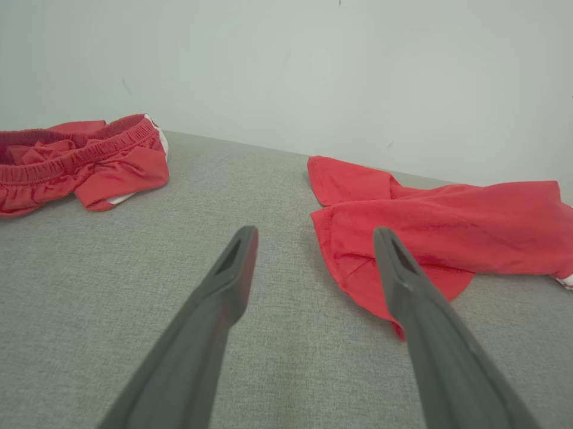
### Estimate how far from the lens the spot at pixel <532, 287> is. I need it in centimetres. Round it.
27

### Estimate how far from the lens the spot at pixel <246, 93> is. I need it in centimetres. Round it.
62

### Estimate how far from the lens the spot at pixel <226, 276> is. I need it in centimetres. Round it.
8

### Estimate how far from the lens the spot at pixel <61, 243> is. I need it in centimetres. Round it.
24

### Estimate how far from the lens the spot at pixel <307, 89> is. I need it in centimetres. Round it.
62

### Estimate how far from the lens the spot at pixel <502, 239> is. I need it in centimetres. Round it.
26

